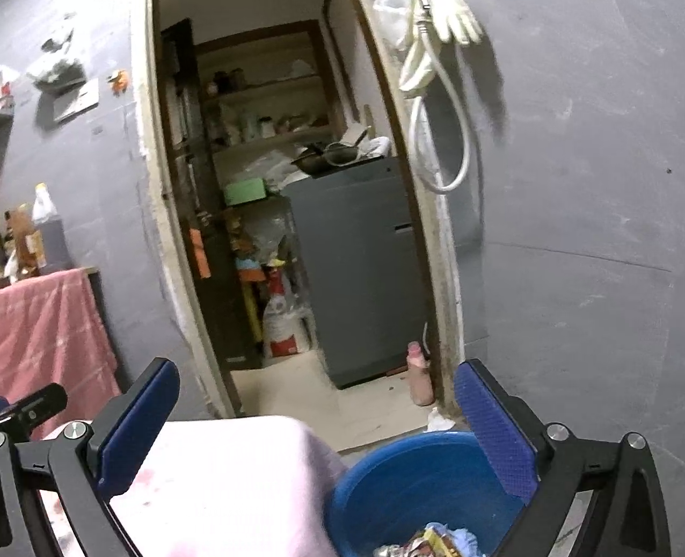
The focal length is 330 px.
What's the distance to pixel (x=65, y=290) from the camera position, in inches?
21.8 inches

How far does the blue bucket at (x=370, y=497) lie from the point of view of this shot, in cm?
41.5 centimetres

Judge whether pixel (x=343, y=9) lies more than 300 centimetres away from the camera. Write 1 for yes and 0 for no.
0

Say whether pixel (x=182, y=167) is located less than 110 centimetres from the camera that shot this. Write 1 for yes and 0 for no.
0

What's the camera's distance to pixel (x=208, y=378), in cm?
84.1 centimetres

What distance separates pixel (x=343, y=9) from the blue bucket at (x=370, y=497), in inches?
79.7 inches

